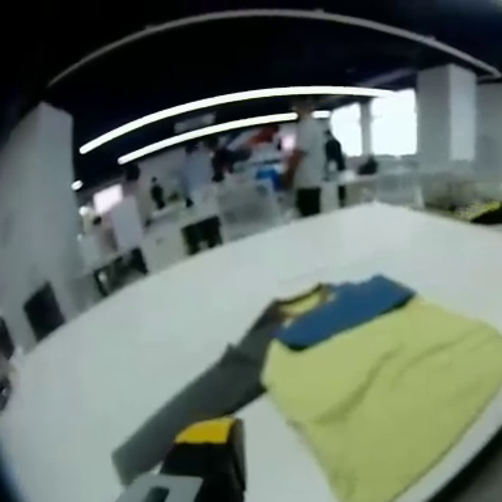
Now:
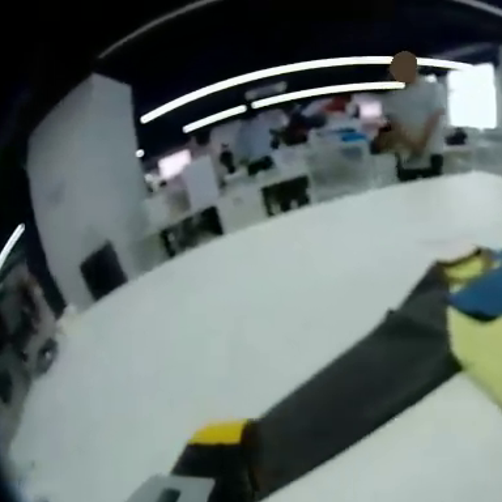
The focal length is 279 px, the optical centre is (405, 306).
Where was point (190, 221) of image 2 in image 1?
[120, 260]
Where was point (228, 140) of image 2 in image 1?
[158, 174]
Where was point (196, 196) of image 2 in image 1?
[123, 236]
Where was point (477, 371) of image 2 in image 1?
[275, 393]
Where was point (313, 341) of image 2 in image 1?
[178, 372]
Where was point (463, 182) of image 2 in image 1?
[349, 216]
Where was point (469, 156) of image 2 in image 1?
[375, 185]
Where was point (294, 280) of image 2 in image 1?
[177, 322]
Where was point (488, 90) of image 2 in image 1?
[409, 116]
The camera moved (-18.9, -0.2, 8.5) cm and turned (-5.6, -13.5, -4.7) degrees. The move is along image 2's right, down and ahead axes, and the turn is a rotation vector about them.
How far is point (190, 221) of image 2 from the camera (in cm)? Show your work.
In image 1: (120, 260)
Lens distortion: too large to triangulate
Estimated depth ≈ 274.9 cm
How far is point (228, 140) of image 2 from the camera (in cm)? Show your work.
In image 1: (158, 174)
Lens distortion: too large to triangulate
Estimated depth ≈ 419.2 cm
